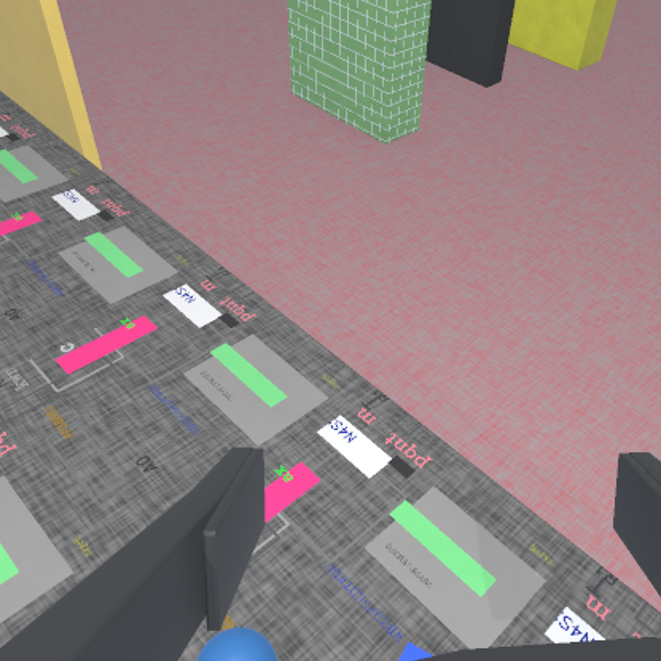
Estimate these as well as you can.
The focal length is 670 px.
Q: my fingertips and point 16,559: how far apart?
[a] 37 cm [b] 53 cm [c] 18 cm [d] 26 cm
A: [a] 37 cm
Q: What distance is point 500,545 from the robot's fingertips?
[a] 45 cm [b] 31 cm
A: [b] 31 cm
